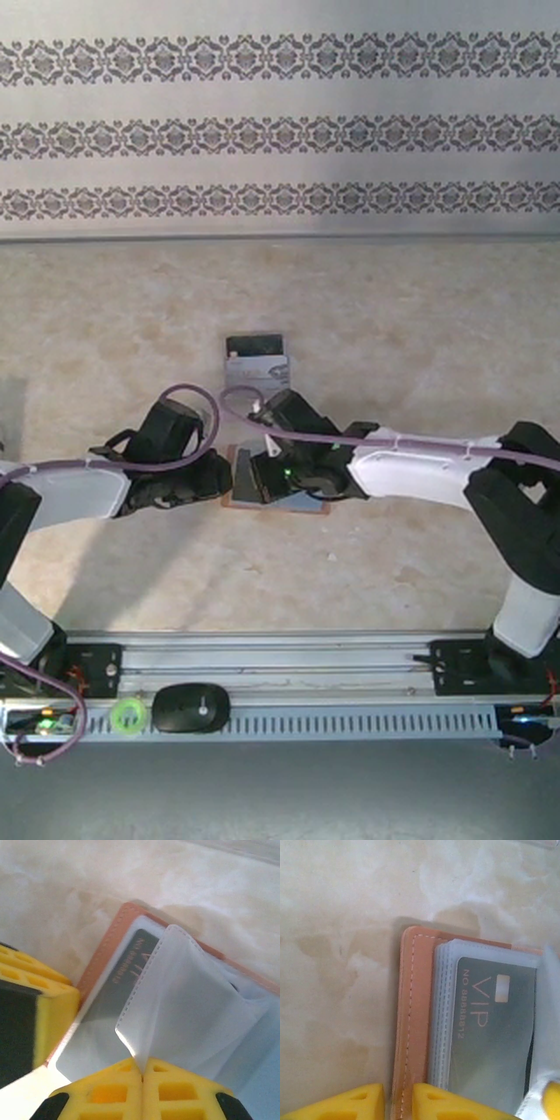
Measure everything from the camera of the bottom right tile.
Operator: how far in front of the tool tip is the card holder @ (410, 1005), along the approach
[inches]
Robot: 0.6 in from the fingertips.
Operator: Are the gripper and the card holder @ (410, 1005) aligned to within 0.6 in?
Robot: No
